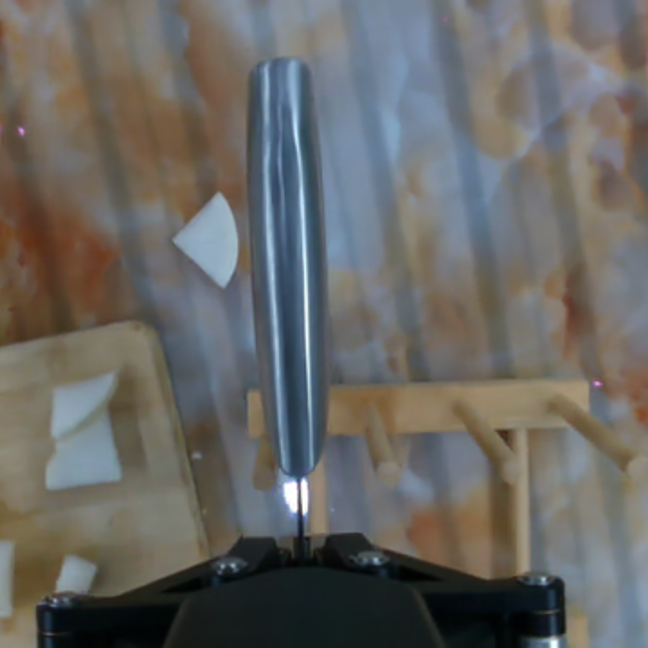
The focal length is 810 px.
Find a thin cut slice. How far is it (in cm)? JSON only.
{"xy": [87, 461], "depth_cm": 36.9}
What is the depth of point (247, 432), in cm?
38.9
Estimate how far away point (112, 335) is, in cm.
36.9
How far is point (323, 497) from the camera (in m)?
0.384
